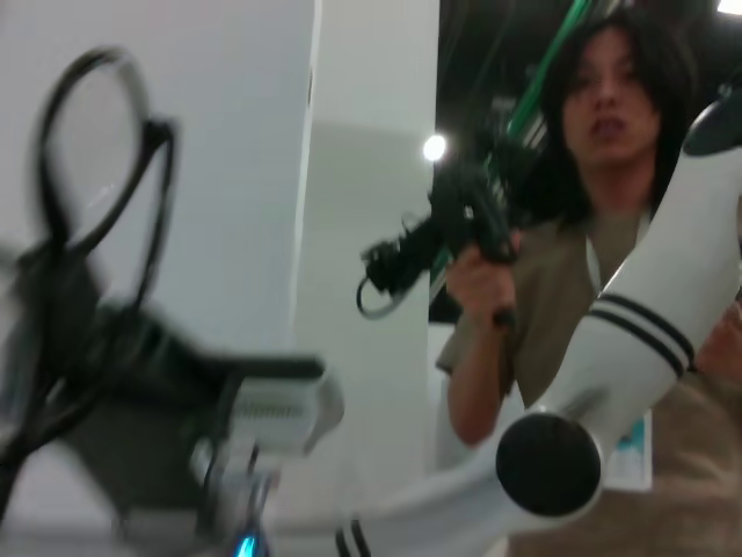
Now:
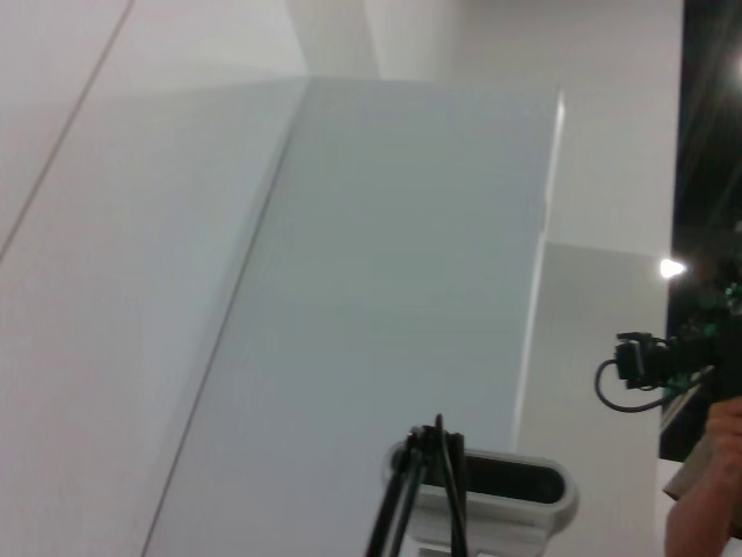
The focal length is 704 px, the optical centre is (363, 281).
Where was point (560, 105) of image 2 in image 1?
out of view
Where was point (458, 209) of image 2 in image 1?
[216, 91]
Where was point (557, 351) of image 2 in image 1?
[336, 236]
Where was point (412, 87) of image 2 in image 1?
out of view
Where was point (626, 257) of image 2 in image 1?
[395, 138]
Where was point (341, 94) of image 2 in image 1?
out of view
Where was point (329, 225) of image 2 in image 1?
[65, 114]
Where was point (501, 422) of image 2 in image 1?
[279, 316]
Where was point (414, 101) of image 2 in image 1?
out of view
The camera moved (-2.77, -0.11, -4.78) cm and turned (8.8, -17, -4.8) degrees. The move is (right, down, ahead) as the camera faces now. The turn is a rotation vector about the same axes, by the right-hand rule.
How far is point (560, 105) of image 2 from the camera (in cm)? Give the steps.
In image 1: out of view, so can't triangulate
Depth ~ 104.3 cm
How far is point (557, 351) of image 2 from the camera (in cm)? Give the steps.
In image 1: (336, 236)
Lens distortion: small
Corrected for the turn = (336, 236) rotated by (-8.8, 17, 4.8) degrees = (549, 352)
Disparity in x = 549 - 557 = -8 px, too small to triangulate
Depth ~ 183.5 cm
